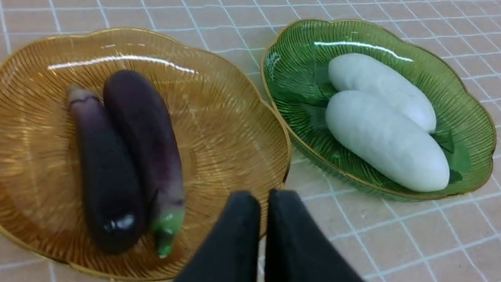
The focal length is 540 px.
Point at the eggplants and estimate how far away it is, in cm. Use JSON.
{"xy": [125, 154], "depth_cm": 40.8}
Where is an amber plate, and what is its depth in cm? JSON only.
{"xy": [18, 124], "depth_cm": 42.9}
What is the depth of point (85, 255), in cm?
36.3
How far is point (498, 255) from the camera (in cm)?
49.8
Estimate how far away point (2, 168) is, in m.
0.40
